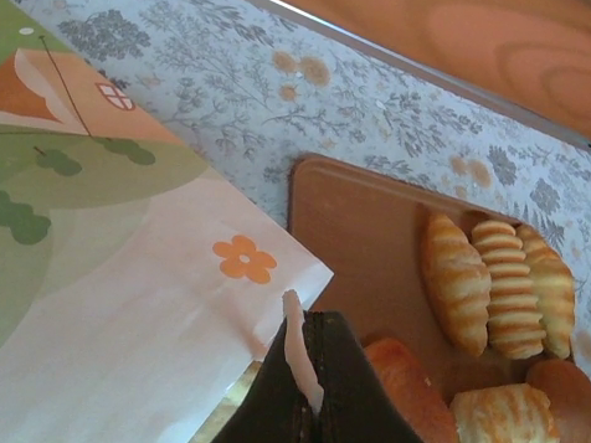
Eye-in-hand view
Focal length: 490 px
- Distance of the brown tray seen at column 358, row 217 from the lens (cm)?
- Around 48.3cm.
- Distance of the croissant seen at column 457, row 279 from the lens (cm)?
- Around 46.5cm.
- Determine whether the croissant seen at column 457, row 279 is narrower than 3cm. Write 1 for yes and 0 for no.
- 0
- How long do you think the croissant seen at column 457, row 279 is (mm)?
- I'd guess 117mm.
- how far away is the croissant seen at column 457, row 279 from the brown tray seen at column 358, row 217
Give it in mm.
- 112mm
